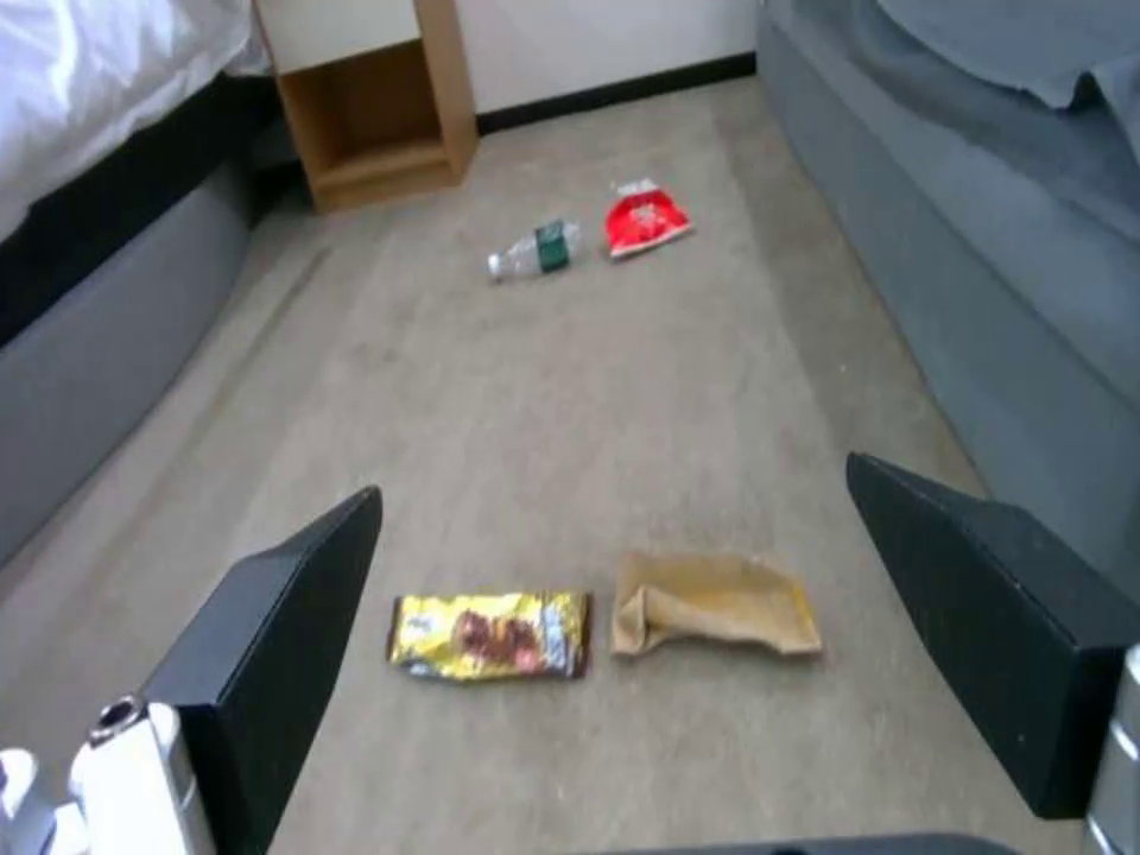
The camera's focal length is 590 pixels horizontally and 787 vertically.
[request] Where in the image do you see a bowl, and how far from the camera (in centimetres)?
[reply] Not in view
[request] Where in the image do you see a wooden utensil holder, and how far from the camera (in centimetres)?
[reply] Wooden utensil holder not visible
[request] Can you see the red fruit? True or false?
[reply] False
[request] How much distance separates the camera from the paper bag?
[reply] 51.2 cm
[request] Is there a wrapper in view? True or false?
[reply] True
